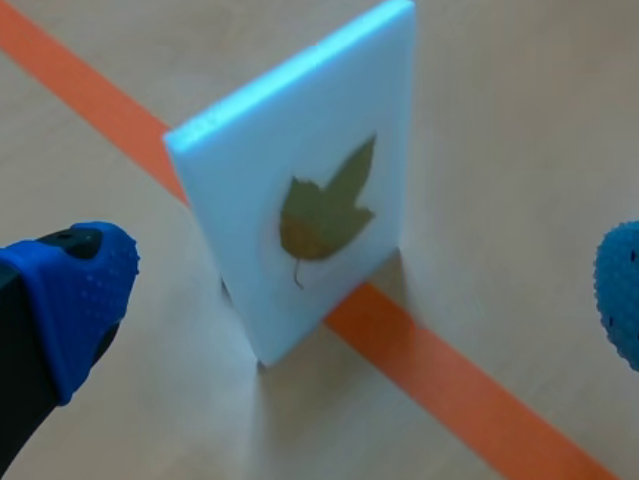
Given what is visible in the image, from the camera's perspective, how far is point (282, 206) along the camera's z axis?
0.13m

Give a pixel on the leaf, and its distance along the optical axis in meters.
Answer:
[319,213], 0.142 meters

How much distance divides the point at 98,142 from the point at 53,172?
0.066ft

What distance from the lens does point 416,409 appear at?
0.17 metres

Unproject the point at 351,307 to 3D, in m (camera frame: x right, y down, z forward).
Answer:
(0.010, 0.021, 0.183)

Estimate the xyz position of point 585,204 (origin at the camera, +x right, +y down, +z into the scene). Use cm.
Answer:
(9.2, -1.2, 19.9)

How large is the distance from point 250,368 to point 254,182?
76mm

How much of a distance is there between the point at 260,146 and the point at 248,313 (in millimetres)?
50

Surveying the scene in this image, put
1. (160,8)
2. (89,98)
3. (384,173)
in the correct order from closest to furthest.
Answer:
(384,173)
(89,98)
(160,8)

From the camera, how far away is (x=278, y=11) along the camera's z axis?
0.27 m

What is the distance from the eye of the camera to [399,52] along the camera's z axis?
0.416 ft

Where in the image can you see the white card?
(303, 173)

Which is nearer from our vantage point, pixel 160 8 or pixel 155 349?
pixel 155 349

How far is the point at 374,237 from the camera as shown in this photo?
0.17 meters

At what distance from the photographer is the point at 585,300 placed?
0.18 metres

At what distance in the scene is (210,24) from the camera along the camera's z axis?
263mm

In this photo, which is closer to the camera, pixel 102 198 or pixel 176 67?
pixel 102 198

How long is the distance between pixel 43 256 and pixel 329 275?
0.301ft

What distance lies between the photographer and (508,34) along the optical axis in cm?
24.9
